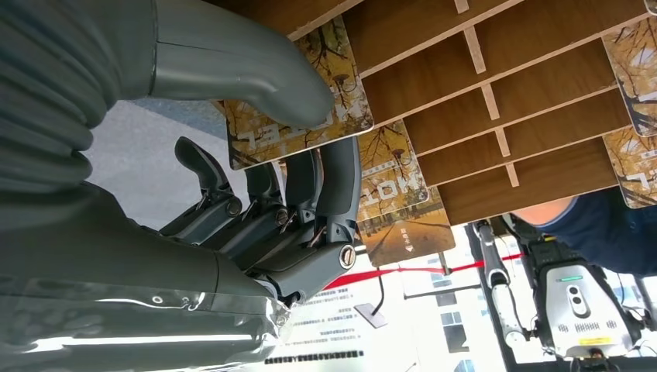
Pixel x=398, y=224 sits 17 cm from the camera.
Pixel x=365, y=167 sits 15 cm from the camera.
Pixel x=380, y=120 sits 13 cm from the camera.
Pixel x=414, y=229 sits 17 cm from the camera.
